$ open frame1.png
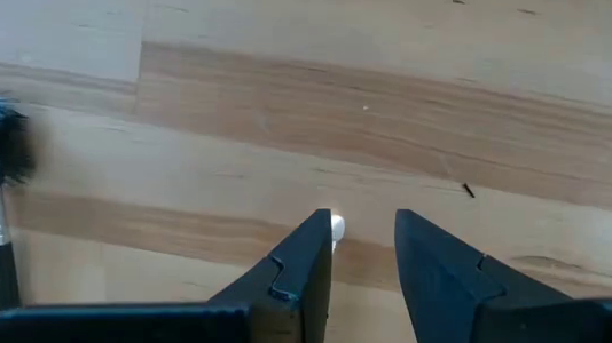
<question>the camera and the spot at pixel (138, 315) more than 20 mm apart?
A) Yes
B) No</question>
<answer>A</answer>
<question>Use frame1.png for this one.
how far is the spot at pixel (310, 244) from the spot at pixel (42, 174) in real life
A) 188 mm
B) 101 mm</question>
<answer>B</answer>
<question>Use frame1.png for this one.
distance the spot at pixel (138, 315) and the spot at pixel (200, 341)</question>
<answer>6 mm</answer>
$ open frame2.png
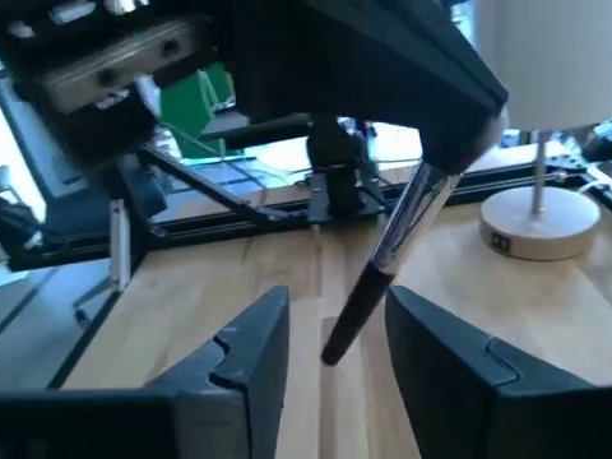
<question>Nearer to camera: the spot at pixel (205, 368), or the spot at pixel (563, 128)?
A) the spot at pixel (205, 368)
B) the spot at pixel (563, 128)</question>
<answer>A</answer>
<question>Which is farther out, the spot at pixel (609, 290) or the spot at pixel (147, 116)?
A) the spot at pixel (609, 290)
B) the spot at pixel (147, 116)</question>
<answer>A</answer>
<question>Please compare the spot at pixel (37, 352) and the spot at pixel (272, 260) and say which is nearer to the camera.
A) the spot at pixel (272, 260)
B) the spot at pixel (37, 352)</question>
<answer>A</answer>
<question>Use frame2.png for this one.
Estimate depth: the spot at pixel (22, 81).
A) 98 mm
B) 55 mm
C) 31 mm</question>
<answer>A</answer>
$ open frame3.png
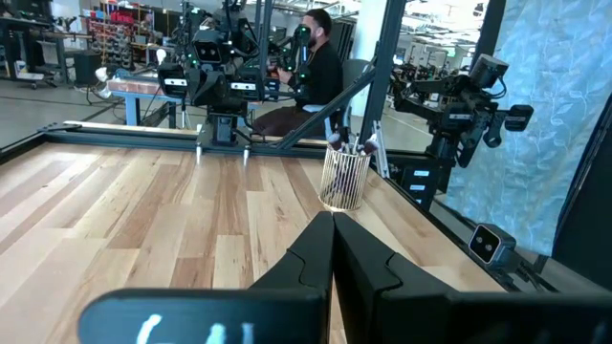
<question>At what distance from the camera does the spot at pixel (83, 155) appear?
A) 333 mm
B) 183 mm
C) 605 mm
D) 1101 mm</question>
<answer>C</answer>
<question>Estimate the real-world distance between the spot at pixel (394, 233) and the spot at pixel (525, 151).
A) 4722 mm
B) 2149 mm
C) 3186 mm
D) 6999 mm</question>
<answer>B</answer>
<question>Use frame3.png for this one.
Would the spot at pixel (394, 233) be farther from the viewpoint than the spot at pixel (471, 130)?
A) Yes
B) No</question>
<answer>B</answer>
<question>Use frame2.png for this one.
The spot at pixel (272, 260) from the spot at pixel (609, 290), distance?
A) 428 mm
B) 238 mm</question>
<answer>A</answer>
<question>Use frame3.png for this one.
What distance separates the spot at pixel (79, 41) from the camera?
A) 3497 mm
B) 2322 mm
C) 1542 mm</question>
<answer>A</answer>
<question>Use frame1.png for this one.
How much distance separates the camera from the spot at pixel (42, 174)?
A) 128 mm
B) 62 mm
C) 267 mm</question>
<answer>A</answer>
